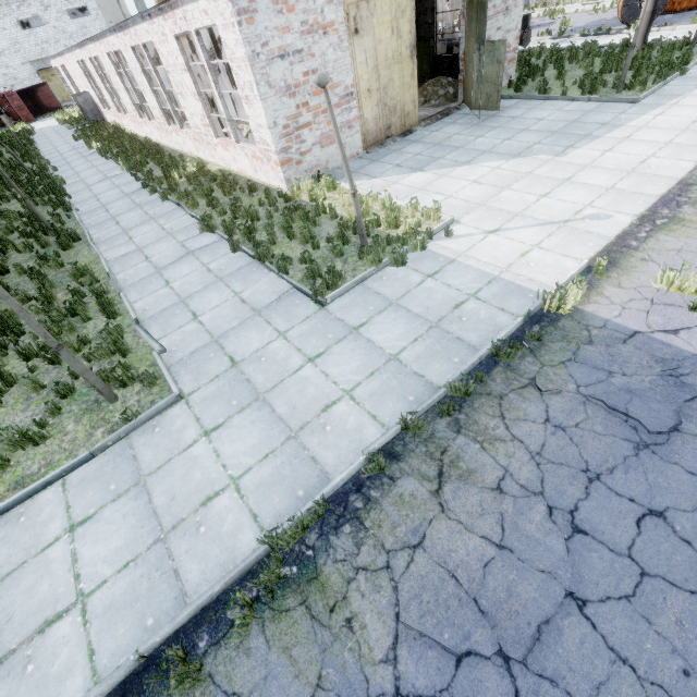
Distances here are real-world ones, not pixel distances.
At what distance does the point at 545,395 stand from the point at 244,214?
9.46 meters

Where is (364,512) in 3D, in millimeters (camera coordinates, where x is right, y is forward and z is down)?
(187, 4121, 1938)

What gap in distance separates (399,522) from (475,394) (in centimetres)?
205

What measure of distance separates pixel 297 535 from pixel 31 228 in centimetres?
1729

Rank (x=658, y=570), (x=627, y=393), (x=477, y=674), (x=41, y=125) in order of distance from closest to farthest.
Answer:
(x=477, y=674) < (x=658, y=570) < (x=627, y=393) < (x=41, y=125)

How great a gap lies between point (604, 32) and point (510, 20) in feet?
31.4

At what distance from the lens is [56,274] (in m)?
10.4

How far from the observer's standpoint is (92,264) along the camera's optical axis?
34.4ft

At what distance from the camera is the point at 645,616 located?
10.1ft

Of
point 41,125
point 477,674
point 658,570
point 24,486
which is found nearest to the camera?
point 477,674

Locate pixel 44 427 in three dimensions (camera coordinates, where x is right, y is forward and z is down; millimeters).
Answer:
(-5268, 6031, 1366)

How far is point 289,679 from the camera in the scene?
10.6ft

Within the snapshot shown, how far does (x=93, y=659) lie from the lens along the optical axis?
3.61m

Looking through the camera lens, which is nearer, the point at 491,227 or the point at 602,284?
the point at 602,284

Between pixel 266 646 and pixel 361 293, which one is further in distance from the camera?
pixel 361 293

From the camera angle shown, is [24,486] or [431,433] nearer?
[431,433]

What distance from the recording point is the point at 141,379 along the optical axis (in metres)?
6.14

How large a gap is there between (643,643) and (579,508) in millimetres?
1111

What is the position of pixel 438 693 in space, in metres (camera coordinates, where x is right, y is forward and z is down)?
(0.77, 2.99, 2.95)

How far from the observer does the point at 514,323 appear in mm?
5539

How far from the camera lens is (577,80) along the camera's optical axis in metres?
14.3

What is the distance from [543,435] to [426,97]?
16.8 metres

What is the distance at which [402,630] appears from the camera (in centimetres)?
332
